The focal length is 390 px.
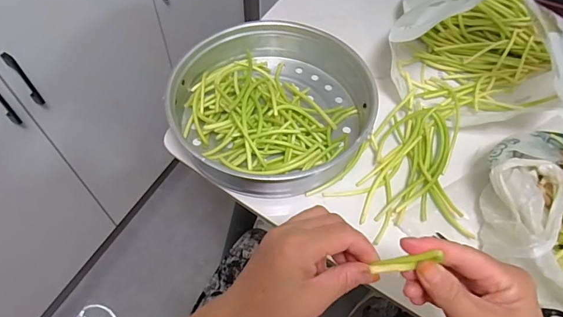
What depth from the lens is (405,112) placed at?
21.40 inches

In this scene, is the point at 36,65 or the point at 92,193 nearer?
the point at 36,65

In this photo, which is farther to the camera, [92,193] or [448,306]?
[92,193]

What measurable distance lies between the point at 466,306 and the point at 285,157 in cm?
27.5

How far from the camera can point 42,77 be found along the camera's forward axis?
2.341ft

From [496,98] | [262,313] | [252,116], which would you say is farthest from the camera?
[496,98]

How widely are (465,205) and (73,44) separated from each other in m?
0.738

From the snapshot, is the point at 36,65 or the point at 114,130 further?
the point at 114,130

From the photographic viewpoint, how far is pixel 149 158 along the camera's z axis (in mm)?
1150

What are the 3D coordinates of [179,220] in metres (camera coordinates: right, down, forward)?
(-0.334, 0.204, 1.269)

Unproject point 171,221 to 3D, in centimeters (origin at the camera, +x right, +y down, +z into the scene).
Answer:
(-35.9, 20.6, 126.8)

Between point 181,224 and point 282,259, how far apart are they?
106.1cm

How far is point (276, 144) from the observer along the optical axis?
0.496m

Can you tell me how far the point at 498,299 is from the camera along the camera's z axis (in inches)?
10.28

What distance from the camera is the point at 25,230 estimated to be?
0.885 m

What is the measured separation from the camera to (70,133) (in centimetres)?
86.0

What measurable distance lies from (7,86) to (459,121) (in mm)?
724

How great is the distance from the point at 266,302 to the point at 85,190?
878 millimetres

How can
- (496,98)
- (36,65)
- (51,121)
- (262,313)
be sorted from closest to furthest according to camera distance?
1. (262,313)
2. (496,98)
3. (36,65)
4. (51,121)

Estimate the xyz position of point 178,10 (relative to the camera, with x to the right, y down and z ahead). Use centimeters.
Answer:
(-26.6, -38.0, 100.8)

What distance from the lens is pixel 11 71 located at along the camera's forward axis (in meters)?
0.663

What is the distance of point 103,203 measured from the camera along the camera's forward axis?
3.476 feet

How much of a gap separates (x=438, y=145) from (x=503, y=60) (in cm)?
19.2
